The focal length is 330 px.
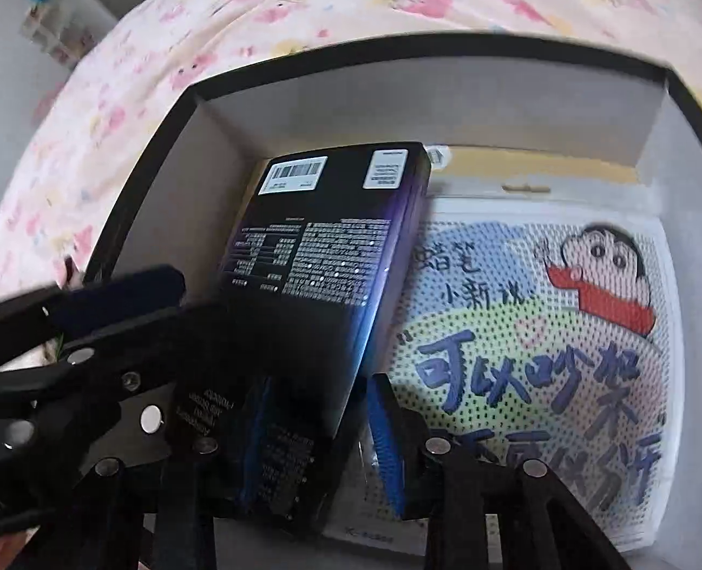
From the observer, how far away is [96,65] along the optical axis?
0.59 meters

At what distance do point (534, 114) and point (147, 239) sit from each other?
0.22m

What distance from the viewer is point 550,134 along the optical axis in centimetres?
15.4

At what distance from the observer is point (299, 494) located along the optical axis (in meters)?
0.11

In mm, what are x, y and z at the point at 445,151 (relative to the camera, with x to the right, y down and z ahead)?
(55, -76, 175)

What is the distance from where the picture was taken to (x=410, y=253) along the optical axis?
14.6 centimetres

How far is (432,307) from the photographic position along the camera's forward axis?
0.14m

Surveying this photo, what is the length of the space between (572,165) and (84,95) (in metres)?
0.97

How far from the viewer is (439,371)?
5.23 inches

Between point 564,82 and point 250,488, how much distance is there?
0.21 m

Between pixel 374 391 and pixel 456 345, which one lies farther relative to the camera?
pixel 456 345

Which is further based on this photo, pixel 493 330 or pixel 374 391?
pixel 493 330

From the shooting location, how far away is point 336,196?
0.16 metres

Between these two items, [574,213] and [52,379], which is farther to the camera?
[574,213]

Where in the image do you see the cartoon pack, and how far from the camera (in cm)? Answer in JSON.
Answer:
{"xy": [540, 337], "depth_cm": 12.4}

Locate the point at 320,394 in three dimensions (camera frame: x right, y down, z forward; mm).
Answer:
(-11, 42, 122)

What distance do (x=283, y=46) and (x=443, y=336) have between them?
0.35 m

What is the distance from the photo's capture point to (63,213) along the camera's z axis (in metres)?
0.35
